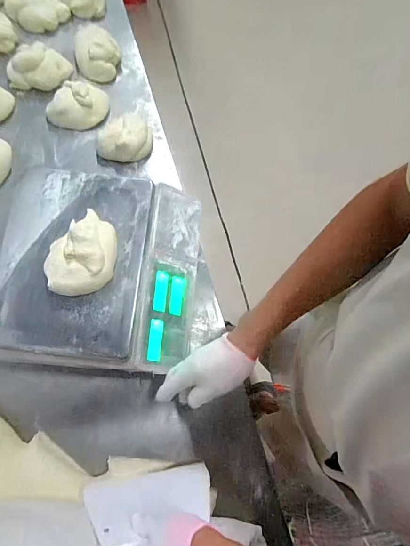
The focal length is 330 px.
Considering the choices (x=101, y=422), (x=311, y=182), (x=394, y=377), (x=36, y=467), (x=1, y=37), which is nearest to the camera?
(x=394, y=377)

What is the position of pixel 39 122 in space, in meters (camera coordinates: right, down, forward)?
(-0.350, -0.312, 0.713)

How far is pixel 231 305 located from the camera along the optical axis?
1.506 m

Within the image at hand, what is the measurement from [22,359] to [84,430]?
0.557 ft

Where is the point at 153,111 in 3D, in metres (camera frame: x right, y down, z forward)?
(-0.118, -0.348, 0.770)

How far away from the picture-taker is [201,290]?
0.643 metres

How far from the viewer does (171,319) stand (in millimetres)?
567

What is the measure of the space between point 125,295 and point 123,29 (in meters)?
0.693

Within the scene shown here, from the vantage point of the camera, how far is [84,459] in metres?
0.520

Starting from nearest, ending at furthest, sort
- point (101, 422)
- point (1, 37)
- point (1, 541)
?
1. point (1, 541)
2. point (101, 422)
3. point (1, 37)

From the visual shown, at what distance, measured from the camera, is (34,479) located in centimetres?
47.3

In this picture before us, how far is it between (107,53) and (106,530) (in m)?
0.876

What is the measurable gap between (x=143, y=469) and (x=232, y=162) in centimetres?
134.3

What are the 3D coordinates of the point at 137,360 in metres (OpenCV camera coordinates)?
(-0.109, 0.140, 0.510)

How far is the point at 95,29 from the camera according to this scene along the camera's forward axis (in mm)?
766

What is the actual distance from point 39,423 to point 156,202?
1.417ft

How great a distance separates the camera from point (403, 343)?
0.293 metres

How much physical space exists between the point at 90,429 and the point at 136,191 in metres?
0.421

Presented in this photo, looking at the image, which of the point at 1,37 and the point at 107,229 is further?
the point at 1,37

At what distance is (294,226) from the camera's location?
1477 millimetres

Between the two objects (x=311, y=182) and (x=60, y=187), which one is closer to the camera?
(x=60, y=187)

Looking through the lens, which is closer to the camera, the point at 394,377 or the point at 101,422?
the point at 394,377

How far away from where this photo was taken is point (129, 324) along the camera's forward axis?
506 mm
